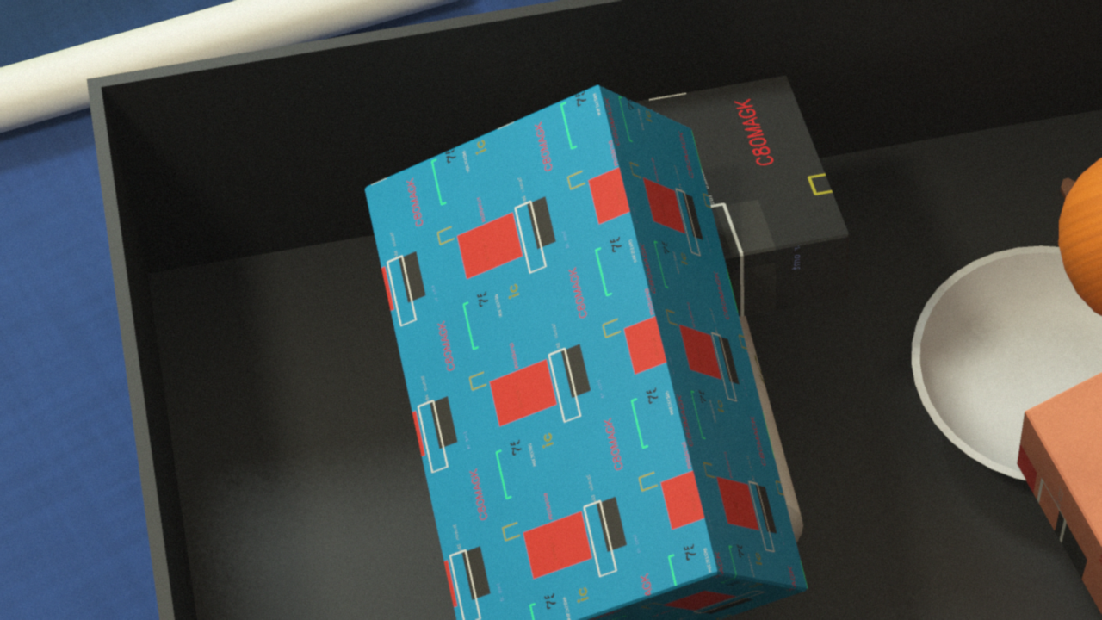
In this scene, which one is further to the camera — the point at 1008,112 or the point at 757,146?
the point at 1008,112

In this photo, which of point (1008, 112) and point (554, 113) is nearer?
point (554, 113)

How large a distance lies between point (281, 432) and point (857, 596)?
8.61 inches

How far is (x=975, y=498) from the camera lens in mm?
1032

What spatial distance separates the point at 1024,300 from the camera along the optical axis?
106.8 centimetres

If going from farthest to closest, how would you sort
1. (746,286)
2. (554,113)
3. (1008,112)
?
(1008,112), (746,286), (554,113)

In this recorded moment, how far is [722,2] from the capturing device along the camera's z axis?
1.02 meters

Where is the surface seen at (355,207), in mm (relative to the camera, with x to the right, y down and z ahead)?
(-74, -39, 1083)

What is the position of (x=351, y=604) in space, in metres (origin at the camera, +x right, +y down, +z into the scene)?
(-0.071, 0.104, 1.014)

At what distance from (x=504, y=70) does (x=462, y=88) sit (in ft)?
0.06

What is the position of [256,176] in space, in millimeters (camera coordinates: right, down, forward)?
(-108, -49, 1054)

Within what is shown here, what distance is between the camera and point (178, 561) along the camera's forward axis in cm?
95.9

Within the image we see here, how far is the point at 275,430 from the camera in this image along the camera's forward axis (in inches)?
41.47

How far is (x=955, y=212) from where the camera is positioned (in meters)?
1.10

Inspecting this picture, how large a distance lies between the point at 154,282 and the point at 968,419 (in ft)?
1.02

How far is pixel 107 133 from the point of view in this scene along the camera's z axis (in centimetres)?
98.3

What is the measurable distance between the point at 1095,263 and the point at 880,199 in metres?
0.18

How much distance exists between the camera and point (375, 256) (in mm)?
1095

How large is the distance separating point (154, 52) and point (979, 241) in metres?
0.33

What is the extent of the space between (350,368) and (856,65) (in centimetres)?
22.0

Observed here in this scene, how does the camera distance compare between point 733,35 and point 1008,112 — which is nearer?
point 733,35

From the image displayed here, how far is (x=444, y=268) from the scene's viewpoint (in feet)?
3.06

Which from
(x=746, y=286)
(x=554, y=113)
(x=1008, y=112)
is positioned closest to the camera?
(x=554, y=113)
